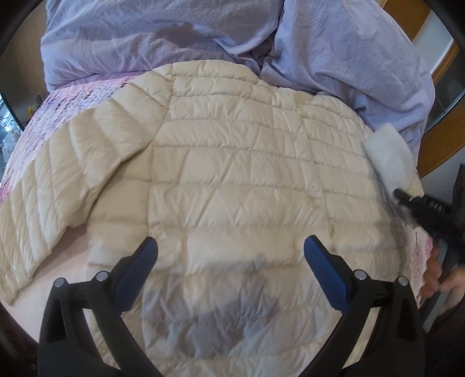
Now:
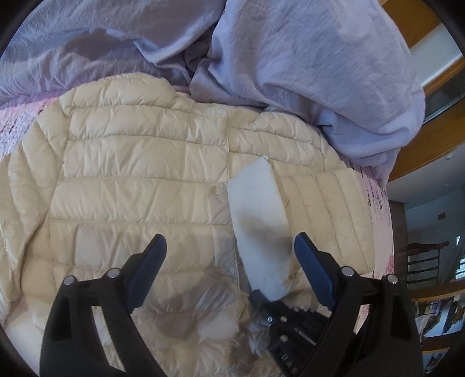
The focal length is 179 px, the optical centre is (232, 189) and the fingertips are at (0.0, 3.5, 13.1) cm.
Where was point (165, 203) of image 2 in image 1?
[266, 139]
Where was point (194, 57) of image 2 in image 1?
[259, 55]
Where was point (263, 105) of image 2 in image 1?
[314, 92]
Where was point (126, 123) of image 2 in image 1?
[228, 87]
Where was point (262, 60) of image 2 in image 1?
[312, 56]
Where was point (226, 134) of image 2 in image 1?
[297, 104]
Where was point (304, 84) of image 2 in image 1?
[342, 72]
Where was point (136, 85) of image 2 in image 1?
[228, 66]
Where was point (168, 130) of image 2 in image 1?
[259, 96]
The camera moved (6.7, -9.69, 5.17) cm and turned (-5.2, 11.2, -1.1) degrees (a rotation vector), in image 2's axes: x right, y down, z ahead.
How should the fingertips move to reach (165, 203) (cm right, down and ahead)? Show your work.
Same point in image 1: (266, 139)
Lens distortion: small
Without the rotation = (266, 139) rotated by (5.2, -11.2, 1.1) degrees = (232, 122)
Disparity in y = 122 - 203 = -81 px
Pixels from centre = 122 - 189 = -67 px
Depth = (focal length × move down - pixels from centre × move ahead) / disparity = (179 × (-9.69) - (-67) × 5.17) / (-81) = (-1734.51 - (-346.39)) / (-81) = -1388.12 / (-81) = 17.1 cm
Right of the camera ≈ -6.6 cm
Down from the camera ≈ 1.4 cm
Offset = (right, down, depth) - fingertips = (-6.6, 1.4, 17.1) - (0.0, 3.5, 13.1) = (-6.6, -2.1, 4.0) cm
Would closing now pinch that exact spot? no
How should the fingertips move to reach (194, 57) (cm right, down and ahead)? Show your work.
Same point in image 1: (259, 55)
Lens distortion: too large to triangulate
Estimated depth ≈ 21.7 cm
Right of the camera ≈ -5.9 cm
Down from the camera ≈ -20.6 cm
Offset = (right, down, depth) - fingertips = (-5.9, -20.6, 21.7) - (0.0, 3.5, 13.1) = (-5.9, -24.1, 8.6) cm
Would closing now pinch that exact spot? no
